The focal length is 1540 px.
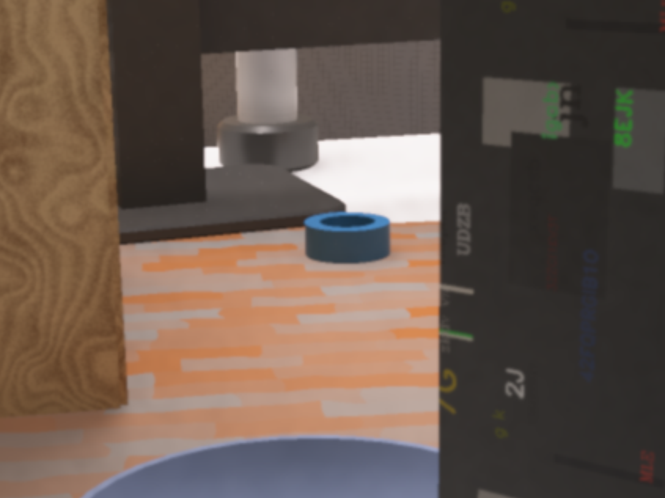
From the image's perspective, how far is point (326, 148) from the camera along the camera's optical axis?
1233 mm

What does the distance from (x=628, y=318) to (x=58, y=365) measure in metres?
0.36

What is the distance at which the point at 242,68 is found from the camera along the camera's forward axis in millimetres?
1134

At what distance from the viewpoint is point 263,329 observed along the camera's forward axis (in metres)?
0.74

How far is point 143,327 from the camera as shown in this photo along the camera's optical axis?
75.0 cm

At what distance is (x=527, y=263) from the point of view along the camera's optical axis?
0.32m

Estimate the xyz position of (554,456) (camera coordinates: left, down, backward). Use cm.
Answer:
(-4.7, 4.4, -32.5)

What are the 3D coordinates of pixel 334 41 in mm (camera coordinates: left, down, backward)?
(-1, -136, -1021)

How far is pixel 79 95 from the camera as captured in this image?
0.60 metres

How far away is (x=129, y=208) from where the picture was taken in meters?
0.97

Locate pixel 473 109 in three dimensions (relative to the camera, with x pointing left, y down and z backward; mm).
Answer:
(-29, -29, -320)

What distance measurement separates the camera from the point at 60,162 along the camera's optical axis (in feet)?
2.00

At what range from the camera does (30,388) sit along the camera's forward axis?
627 mm
